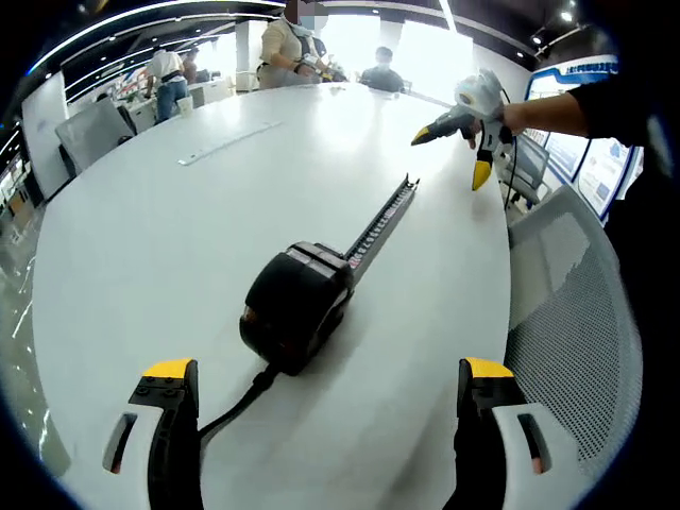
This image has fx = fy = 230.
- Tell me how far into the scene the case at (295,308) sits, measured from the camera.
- The range from the camera to the case at (295,308) is 11.3 cm.
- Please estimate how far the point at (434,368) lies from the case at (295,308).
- The direct distance between the point at (434,368) and the case at (295,308) works out to 15.0 cm.
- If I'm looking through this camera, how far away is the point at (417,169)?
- The range from the camera to the point at (417,169) is 42.6 cm.
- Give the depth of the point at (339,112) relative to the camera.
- The point at (339,112) lies at roughly 64.1 cm from the camera.
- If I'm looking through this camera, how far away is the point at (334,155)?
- Relative to the camera, the point at (334,155) sits at a depth of 40.9 cm.
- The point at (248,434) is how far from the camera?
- The camera sees the point at (248,434) at a depth of 12.6 cm.
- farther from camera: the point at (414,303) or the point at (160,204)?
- Between the point at (414,303) and the point at (160,204), the more distant from the lens is the point at (160,204).
